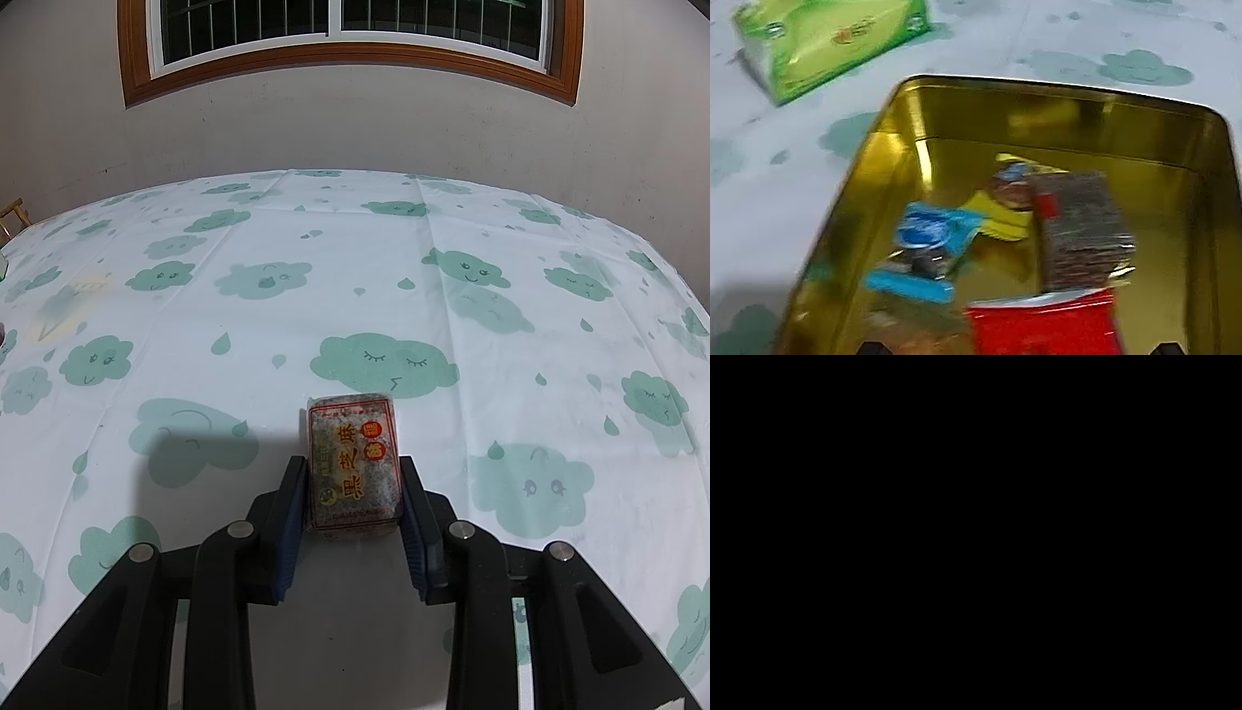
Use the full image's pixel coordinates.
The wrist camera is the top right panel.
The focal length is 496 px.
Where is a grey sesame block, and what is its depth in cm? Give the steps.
Position in the image: (1084, 234)
Edge pixels: (1038, 234), (1127, 222)
Size in the image = √((1127 - 1038)² + (234 - 222)²) = 90 px
Real size ≈ 3.8 cm
Distance from the camera = focal length × real size / size in the image = 496 × 3.8 / 90 = 20.9 cm
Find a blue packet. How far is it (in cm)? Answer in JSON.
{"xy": [927, 242], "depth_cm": 21.7}
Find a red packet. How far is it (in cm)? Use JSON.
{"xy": [1047, 346], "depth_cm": 18.1}
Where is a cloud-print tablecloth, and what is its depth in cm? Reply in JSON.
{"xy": [1184, 16], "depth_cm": 38.3}
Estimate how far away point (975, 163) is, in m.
0.28
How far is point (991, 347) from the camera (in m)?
0.18
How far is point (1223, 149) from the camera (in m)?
0.23
